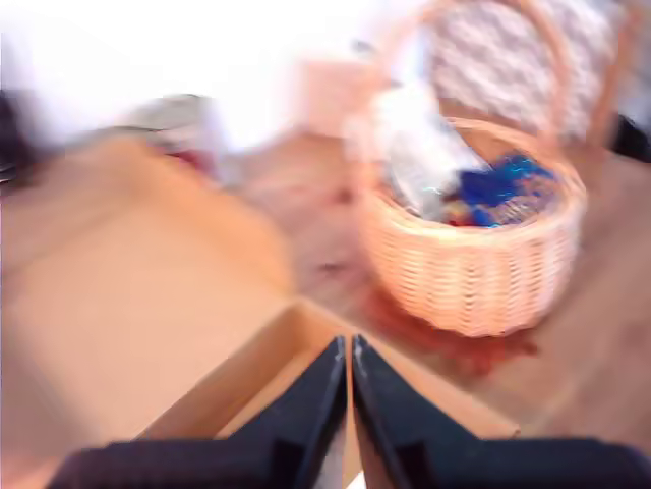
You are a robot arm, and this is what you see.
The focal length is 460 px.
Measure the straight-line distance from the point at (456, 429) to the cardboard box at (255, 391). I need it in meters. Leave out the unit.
0.342
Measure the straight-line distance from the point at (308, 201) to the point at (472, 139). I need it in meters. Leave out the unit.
0.225
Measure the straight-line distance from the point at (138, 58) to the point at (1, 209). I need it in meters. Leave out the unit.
0.270
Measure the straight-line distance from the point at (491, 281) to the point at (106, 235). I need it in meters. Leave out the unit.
0.332
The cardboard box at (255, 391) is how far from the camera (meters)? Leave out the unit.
0.398
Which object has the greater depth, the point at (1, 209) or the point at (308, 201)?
point at (308, 201)
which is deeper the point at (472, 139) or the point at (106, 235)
point at (472, 139)
